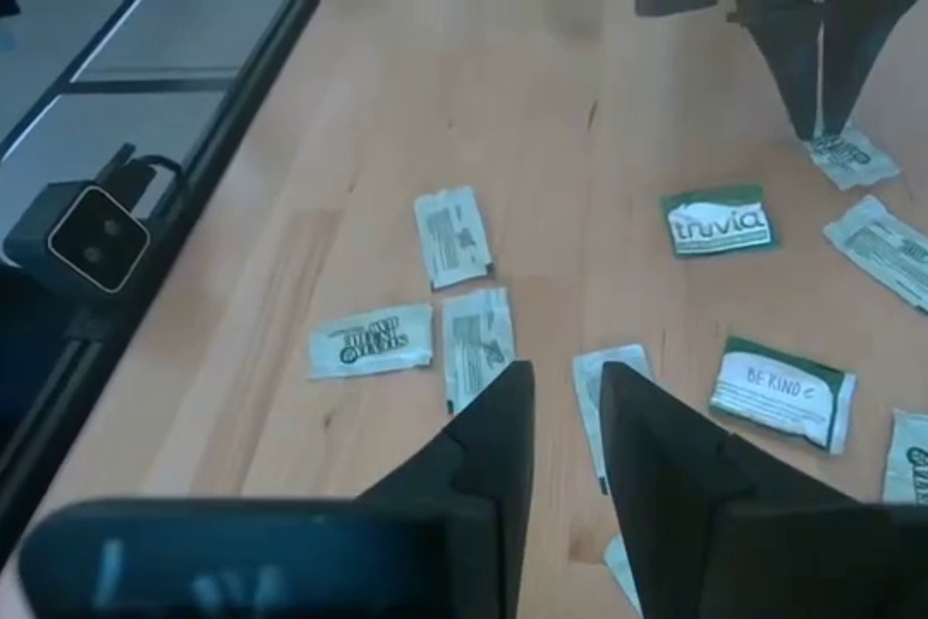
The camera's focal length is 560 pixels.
TCP to the packets at (464, 336) along tool axis ... 148 mm.
L/R of the packets at (464, 336) w.r.t. gripper ... Left.
